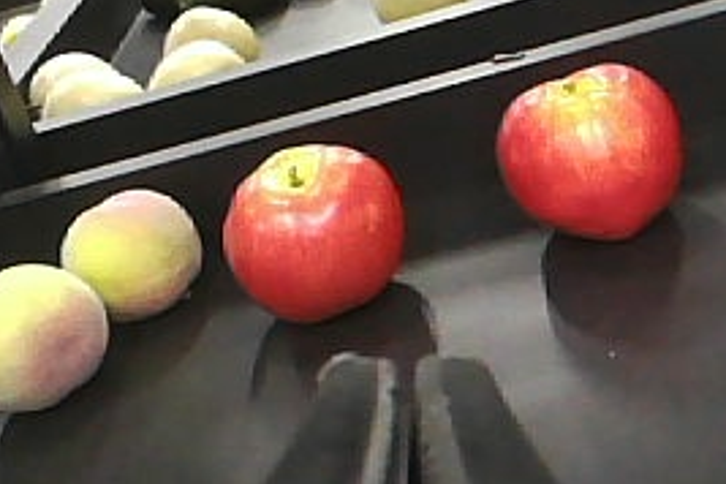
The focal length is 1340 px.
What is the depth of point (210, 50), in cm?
100.9
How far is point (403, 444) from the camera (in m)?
0.103
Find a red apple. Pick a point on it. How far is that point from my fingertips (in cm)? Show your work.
Where the fingertips would meet: at (400, 462), depth ≈ 12.0 cm
Red apple: at (591, 150), depth ≈ 68.3 cm
Ahead = object depth − fingertip depth = 68.3 − 12.0 = 56.3 cm
Right of the fingertips ≈ 9.8 cm
Down from the fingertips ≈ -1.8 cm
Straight-line distance = √(ahead² + right² + down²) = √(56.3² + 9.8² + (-1.8)²) = 57.2 cm
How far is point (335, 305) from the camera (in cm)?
71.7
